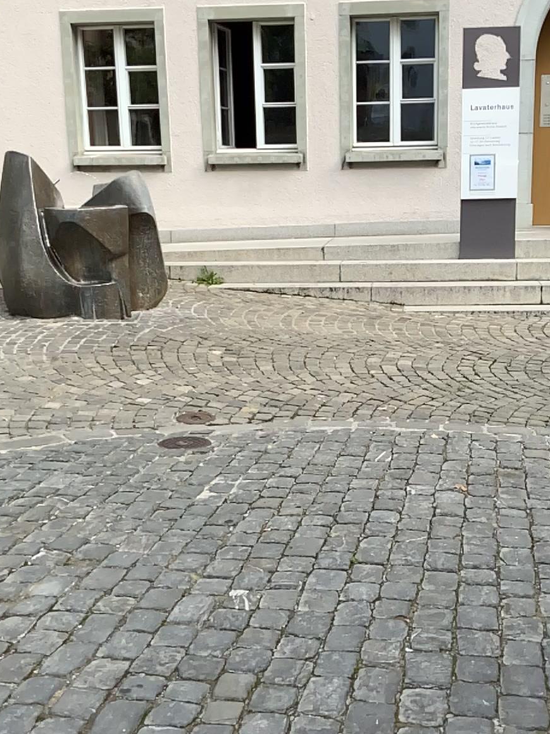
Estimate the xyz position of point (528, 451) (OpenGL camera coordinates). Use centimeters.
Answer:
(120, -40, -468)

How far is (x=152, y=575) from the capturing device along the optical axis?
3.33 metres

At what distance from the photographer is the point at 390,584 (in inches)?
127

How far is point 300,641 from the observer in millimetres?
2841

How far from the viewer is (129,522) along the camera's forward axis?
3828 millimetres

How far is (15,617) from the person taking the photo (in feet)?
9.92

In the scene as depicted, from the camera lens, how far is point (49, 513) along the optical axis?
3.94 m

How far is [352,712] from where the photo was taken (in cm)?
247

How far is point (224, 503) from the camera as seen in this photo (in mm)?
4043

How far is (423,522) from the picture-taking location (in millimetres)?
3784
